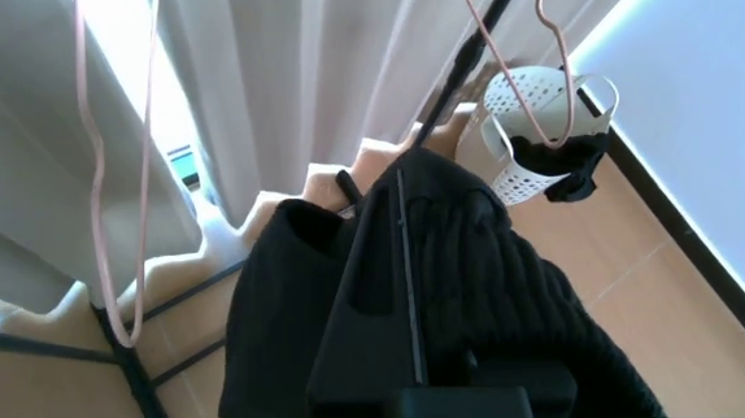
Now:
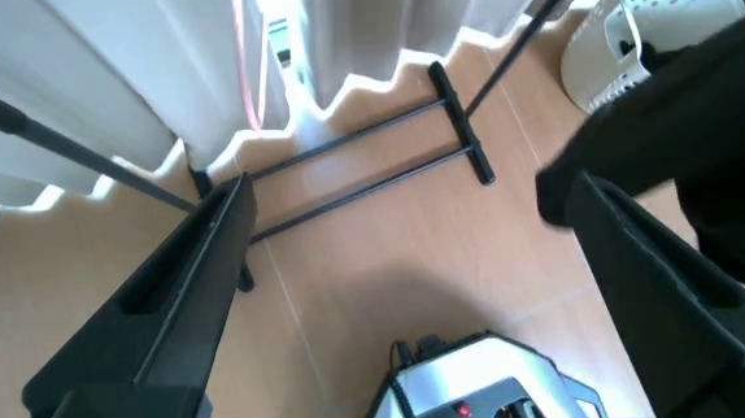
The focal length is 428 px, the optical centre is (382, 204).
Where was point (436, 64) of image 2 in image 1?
[343, 172]
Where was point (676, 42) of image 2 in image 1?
[545, 135]
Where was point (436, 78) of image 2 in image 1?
[344, 185]
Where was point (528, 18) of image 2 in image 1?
[420, 125]
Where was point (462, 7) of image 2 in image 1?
[357, 125]
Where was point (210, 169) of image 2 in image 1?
[116, 303]
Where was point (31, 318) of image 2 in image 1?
out of view
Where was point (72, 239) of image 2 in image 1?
out of view
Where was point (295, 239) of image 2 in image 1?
[215, 366]
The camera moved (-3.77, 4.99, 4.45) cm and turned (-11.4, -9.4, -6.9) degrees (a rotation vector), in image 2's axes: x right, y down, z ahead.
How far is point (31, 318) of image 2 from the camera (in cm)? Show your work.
In image 1: out of view, so can't triangulate
Estimated depth ≈ 111.3 cm
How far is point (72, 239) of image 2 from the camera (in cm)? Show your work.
In image 1: out of view, so can't triangulate
Estimated depth ≈ 115.5 cm
